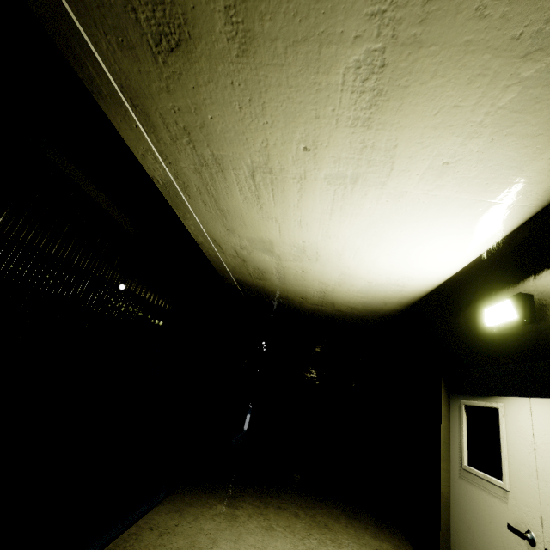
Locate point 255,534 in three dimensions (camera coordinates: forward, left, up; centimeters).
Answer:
(338, 24, -319)

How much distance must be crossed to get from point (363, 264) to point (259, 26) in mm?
2880

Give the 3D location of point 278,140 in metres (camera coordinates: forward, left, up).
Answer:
(2.17, -0.02, 1.06)

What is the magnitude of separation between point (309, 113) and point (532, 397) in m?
3.20

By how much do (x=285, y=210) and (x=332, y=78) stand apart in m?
1.45

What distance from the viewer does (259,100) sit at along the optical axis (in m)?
1.90

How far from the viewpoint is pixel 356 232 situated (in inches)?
122

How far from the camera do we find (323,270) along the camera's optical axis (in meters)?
4.25

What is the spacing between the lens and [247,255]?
14.4ft

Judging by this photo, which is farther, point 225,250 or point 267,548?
point 225,250

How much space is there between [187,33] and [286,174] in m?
1.19

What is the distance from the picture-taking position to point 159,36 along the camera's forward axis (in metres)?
1.66

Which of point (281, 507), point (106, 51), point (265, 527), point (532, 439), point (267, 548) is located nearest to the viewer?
point (106, 51)

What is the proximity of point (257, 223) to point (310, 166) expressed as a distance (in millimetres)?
1210

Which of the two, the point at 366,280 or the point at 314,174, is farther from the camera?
the point at 366,280

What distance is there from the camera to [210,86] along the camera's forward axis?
188 cm

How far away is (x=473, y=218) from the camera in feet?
8.14

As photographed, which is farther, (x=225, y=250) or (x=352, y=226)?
(x=225, y=250)

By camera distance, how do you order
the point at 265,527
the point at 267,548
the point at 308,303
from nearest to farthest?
the point at 267,548 < the point at 265,527 < the point at 308,303

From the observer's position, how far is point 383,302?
4.96 metres

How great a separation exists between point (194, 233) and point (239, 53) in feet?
8.80

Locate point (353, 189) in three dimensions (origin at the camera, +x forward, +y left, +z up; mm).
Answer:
(2480, -709, 771)

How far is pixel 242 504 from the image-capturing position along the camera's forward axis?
4.06 meters
